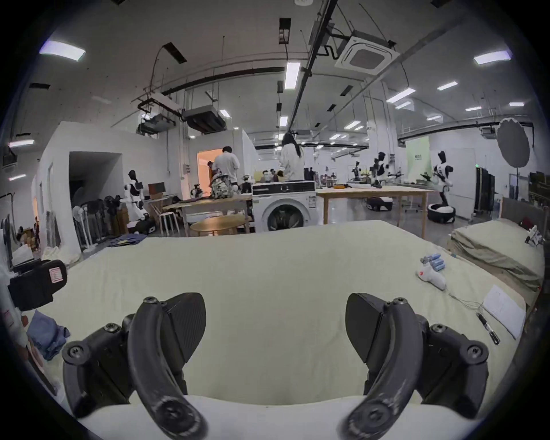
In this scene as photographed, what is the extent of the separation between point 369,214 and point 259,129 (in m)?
7.324

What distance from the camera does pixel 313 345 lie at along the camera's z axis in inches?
10.33

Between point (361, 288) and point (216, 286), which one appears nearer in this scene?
point (361, 288)

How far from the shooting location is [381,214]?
140.61 inches

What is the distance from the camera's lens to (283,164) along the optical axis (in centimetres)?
252.0

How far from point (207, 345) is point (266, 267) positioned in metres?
0.362

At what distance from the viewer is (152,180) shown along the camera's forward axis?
15.022 ft

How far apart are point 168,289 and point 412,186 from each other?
5.030m

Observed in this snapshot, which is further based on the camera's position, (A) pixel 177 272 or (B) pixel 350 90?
(B) pixel 350 90

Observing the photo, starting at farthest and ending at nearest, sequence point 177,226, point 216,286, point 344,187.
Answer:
point 177,226 > point 344,187 > point 216,286

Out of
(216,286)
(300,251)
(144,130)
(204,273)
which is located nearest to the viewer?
(216,286)

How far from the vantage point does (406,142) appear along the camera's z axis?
375.2 centimetres

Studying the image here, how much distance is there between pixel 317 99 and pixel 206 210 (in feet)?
28.277

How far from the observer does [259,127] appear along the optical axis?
8.037 metres

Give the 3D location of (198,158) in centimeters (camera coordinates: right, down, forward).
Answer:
(-318.6, -255.3, 596.9)

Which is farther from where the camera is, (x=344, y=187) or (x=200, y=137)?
(x=200, y=137)

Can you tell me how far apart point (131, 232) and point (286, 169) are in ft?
12.054

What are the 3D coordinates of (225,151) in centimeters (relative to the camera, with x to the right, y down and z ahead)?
(-103.9, -146.2, 315.6)

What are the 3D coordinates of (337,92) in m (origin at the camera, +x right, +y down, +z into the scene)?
(3.054, -6.241, 5.945)

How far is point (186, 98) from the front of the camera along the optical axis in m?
4.615

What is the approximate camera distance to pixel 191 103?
4.828 metres

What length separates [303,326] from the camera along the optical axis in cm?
31.7

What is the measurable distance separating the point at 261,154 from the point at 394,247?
343.95 inches
